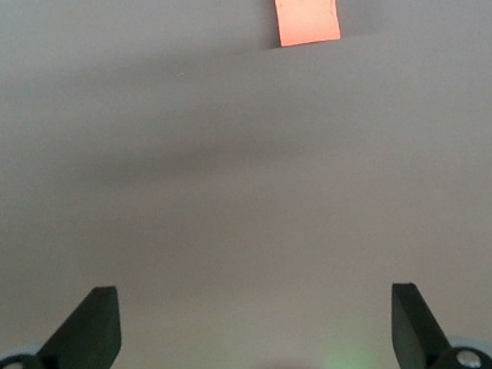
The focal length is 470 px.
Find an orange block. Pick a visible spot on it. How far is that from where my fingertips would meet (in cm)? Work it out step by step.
Where the fingertips would meet: at (256, 291), depth ≈ 16.4 cm
Orange block: at (305, 0), depth ≈ 46.2 cm
Ahead = object depth − fingertip depth = 46.2 − 16.4 = 29.8 cm
Right of the fingertips ≈ 3.0 cm
Down from the fingertips ≈ -18.1 cm
Distance = √(ahead² + right² + down²) = √(29.8² + 3.0² + (-18.1)²) = 35.0 cm
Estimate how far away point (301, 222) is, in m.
0.58
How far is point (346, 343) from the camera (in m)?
0.65
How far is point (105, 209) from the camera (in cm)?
57.8
